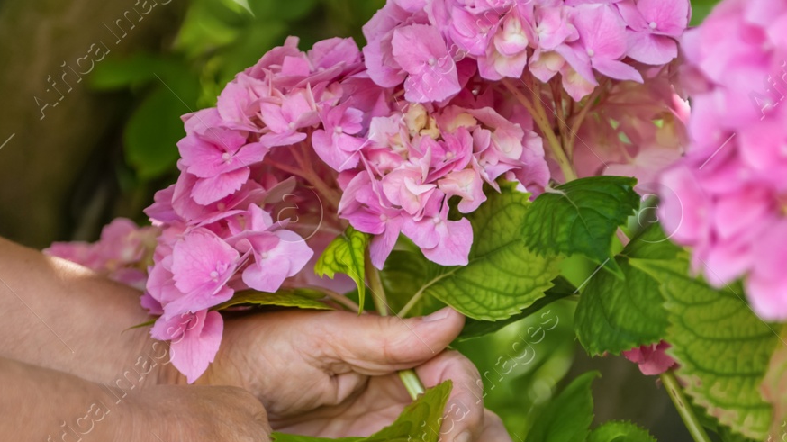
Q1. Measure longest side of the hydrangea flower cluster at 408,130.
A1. Around 21.7 cm

